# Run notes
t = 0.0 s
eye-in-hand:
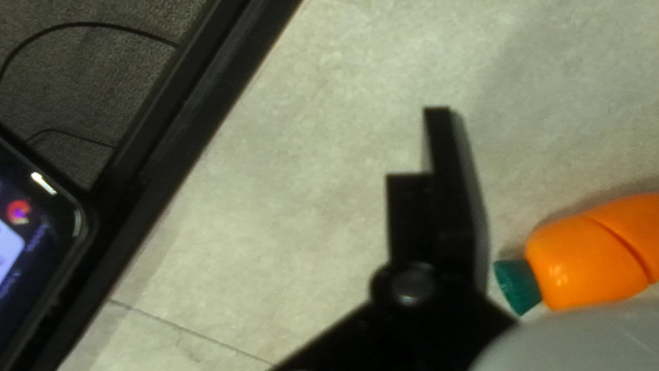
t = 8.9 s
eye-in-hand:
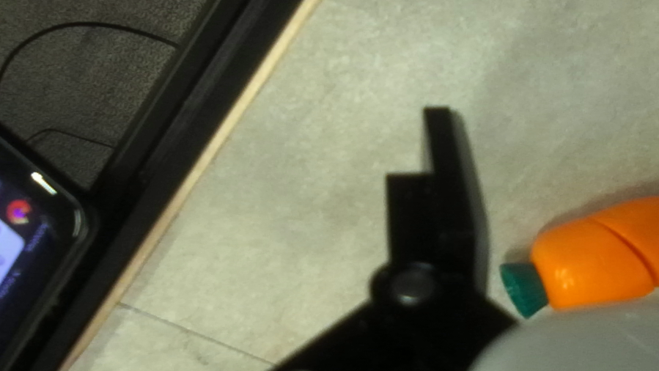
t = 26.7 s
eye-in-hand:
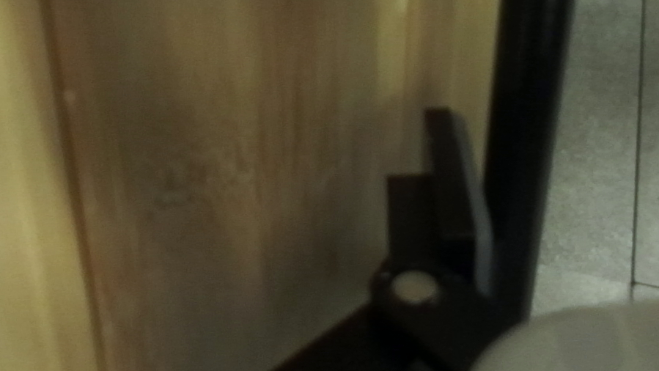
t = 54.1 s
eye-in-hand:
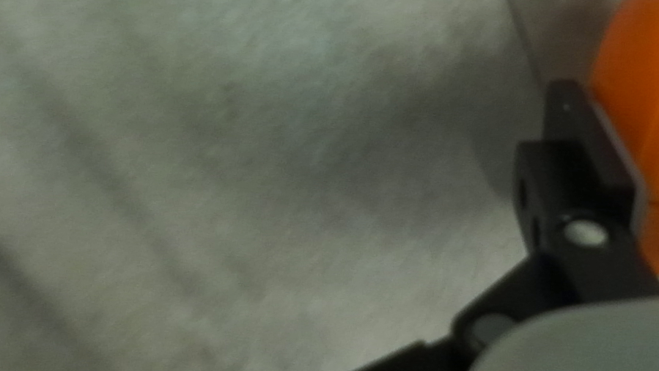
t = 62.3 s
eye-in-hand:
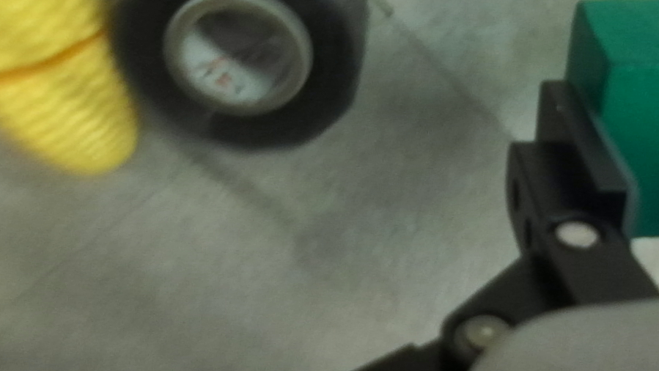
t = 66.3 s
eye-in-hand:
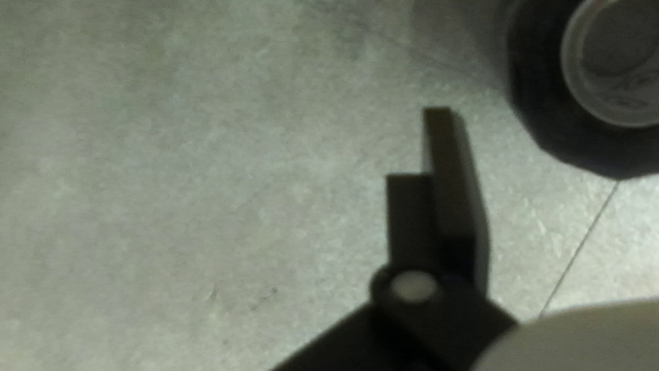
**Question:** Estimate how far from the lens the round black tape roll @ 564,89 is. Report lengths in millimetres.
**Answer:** About 158 millimeters from the camera.

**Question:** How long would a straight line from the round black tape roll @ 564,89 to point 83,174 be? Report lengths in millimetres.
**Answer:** Approximately 126 millimeters.

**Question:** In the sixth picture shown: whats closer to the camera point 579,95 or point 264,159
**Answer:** Point 579,95 is closer.

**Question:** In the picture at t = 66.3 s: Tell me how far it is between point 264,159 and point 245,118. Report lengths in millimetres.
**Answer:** Estimated: 12 millimeters.

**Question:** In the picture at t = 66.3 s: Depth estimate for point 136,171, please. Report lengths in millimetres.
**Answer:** About 212 millimeters.

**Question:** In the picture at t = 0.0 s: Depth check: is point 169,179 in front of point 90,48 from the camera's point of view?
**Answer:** yes

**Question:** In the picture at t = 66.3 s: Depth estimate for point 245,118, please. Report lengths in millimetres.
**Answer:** 202 millimeters.

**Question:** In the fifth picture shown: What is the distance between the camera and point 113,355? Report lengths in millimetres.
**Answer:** It's about 300 millimeters away.

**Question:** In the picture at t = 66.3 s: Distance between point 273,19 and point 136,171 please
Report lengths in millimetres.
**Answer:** I'd say 56 millimeters.

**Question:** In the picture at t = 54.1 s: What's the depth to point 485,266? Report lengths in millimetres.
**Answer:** 210 millimeters.

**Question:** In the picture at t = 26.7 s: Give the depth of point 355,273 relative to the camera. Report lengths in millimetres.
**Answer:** Close to 154 millimeters.

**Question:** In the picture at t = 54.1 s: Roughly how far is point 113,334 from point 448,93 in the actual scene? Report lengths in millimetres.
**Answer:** Roughly 128 millimeters in a straight line.

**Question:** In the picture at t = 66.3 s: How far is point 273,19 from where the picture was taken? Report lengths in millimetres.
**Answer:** Its depth is about 191 millimeters.

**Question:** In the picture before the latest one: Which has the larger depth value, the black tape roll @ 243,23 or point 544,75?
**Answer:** I think point 544,75.

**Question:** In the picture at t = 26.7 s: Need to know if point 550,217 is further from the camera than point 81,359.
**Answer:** yes

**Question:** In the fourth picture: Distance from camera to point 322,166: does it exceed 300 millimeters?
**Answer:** no

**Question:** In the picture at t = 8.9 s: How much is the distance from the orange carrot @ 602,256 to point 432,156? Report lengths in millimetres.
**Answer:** My estimate is 161 millimeters.

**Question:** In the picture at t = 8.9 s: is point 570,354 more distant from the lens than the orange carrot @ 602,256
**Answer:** no

